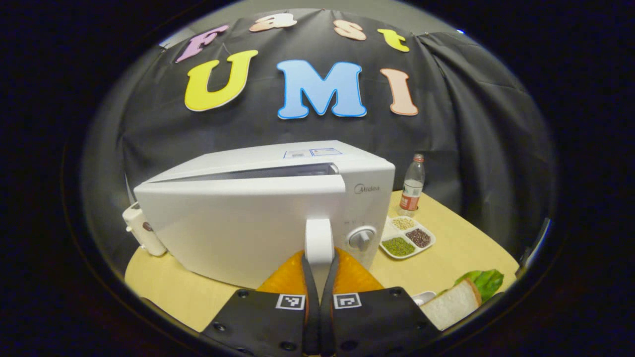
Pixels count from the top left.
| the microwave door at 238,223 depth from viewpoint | 0.142 metres. |
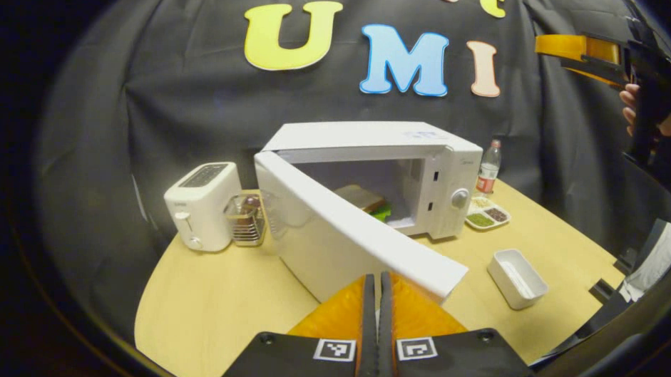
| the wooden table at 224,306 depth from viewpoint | 0.357 metres. |
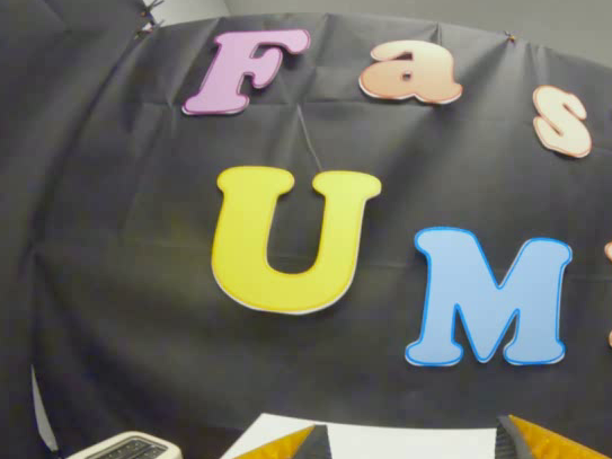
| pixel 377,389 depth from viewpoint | 0.632 metres. |
